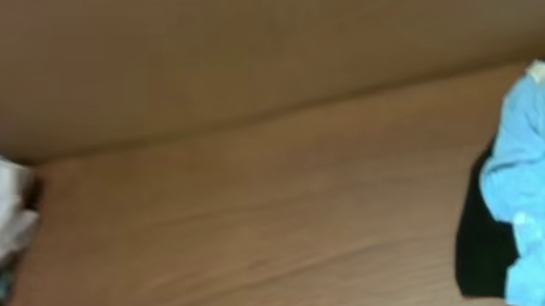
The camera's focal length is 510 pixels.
point (x=322, y=231) depth (inches): 26.7
point (x=539, y=5) depth value (inches): 25.1
line length point (x=74, y=245) to point (x=539, y=5) (inches): 29.7
which farther point (x=74, y=245) vs point (x=479, y=24): point (x=74, y=245)
which nearer point (x=60, y=63) vs point (x=142, y=157): point (x=60, y=63)
distance from camera to point (x=340, y=94) (inches): 31.2
